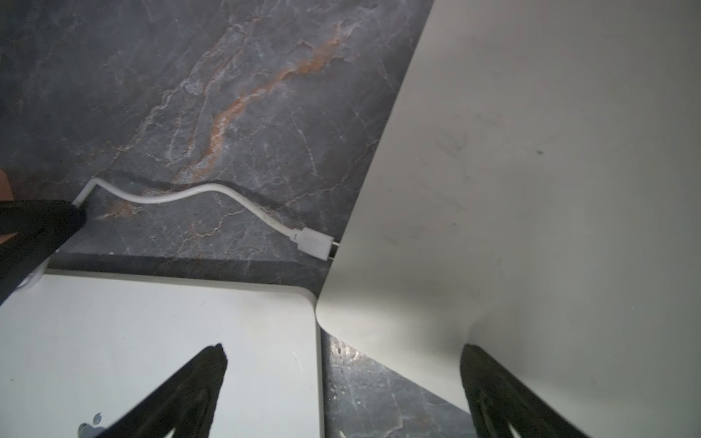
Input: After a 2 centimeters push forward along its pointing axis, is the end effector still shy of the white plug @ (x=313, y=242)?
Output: yes
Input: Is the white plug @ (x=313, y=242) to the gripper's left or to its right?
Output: left
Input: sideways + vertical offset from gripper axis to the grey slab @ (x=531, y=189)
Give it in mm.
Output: right by 68 millimeters; up by 57 millimeters
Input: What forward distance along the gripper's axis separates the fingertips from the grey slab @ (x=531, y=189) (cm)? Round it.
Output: approximately 2 centimeters
